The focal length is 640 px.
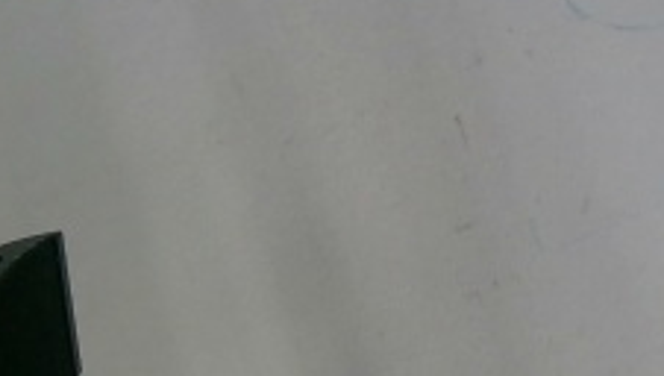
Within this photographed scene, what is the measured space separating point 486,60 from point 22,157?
0.20 m

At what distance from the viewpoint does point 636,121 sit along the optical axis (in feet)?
0.91

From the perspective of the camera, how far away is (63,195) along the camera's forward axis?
0.824 feet

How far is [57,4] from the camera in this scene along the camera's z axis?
10.25 inches

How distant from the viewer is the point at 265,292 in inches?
9.98

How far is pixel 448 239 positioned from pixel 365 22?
9.7 centimetres

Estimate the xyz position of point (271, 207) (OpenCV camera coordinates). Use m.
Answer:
(-0.025, 0.008, 0.258)

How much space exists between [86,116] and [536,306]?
199 mm

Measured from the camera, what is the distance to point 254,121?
0.26 metres

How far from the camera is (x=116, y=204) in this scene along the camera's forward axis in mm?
253

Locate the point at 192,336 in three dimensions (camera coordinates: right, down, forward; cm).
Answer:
(-5.6, 5.9, 24.9)

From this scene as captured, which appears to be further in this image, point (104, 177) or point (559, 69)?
point (559, 69)

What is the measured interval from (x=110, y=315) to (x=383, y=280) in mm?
110

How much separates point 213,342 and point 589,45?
7.88 inches

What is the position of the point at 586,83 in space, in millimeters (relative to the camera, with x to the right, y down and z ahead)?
(107, -44, 276)

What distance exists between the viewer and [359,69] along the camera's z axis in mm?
268

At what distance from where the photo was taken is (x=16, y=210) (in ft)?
0.82

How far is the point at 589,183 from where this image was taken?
0.27 metres

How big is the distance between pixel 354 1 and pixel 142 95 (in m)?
0.10
